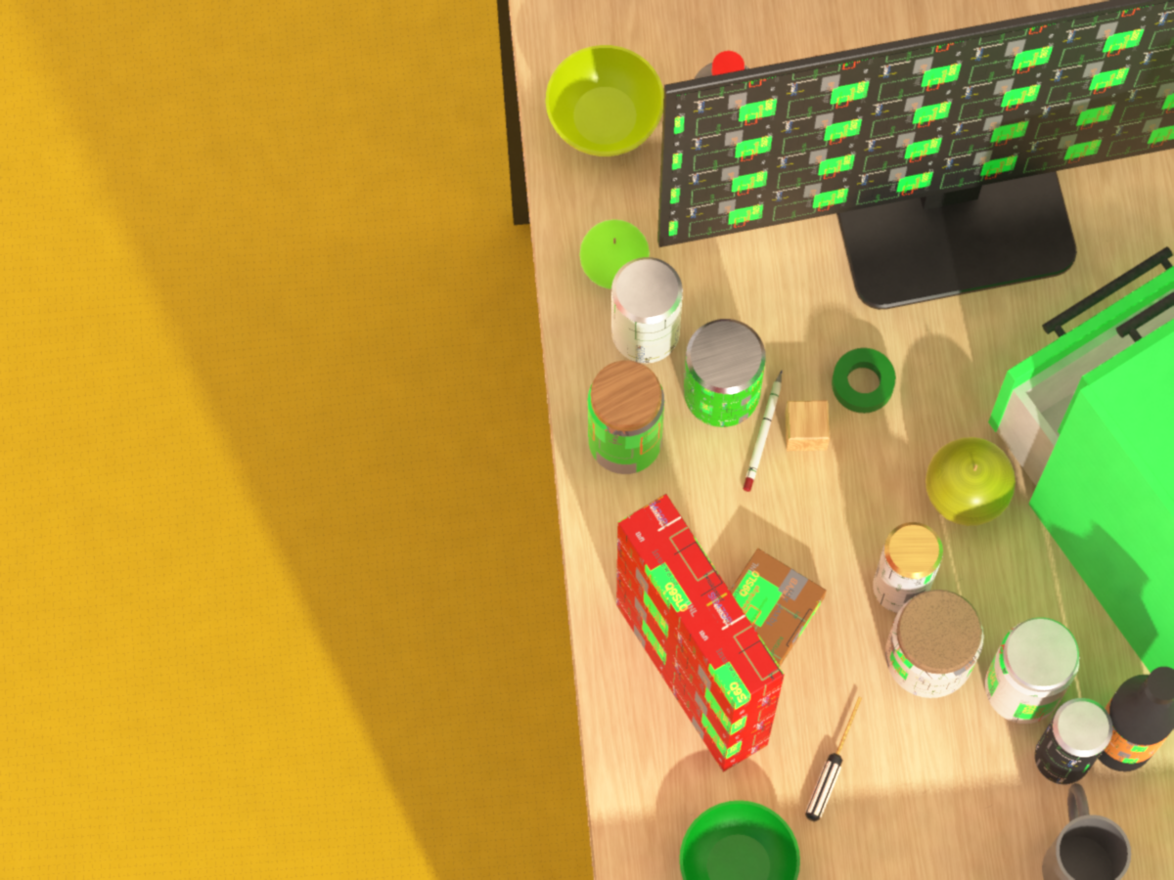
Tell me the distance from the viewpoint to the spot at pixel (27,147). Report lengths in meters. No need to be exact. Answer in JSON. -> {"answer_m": 4.1}
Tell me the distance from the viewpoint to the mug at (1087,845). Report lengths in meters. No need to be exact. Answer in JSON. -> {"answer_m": 2.9}
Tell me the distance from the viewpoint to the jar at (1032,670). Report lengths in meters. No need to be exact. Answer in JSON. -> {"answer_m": 2.8}
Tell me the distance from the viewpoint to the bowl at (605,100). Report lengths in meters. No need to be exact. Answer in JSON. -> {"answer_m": 3.1}
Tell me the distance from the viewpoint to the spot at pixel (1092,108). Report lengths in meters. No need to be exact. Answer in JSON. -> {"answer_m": 2.9}
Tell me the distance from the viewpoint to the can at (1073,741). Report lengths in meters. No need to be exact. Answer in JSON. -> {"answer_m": 2.8}
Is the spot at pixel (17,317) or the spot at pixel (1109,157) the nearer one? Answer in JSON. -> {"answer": "spot at pixel (1109,157)"}
